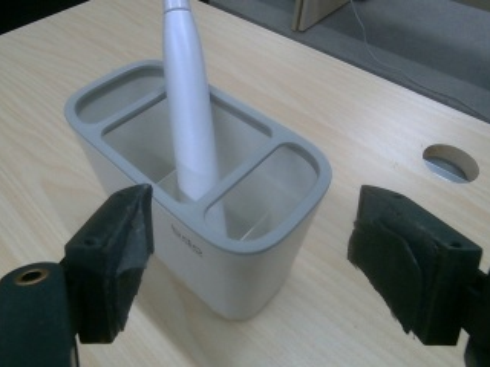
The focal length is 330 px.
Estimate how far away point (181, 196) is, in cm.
19.1
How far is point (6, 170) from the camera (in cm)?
30.1
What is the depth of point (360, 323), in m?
0.224
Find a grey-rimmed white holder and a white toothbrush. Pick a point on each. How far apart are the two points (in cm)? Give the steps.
Grey-rimmed white holder: at (236, 268), depth ≈ 14.6 cm
White toothbrush: at (187, 100), depth ≈ 18.2 cm
Offset in the image plane ≈ 8.7 cm
Depth offset = 18.2 - 14.6 = 3.6 cm
Straight-line distance = √(offset in the image plane² + depth offset²) = √(8.7² + 3.6²) = 9.4 cm
